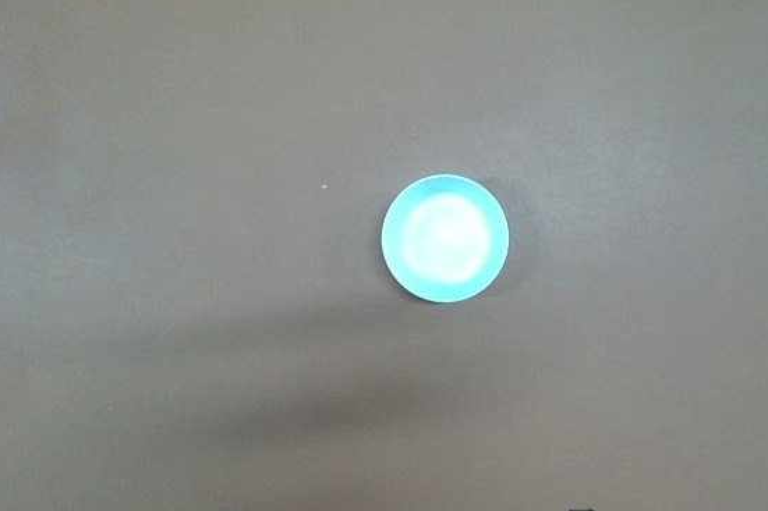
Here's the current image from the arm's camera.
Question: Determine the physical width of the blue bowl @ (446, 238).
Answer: Probably around 125 millimeters.

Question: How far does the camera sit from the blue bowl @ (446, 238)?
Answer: The camera is 548 millimeters from the blue bowl @ (446, 238).

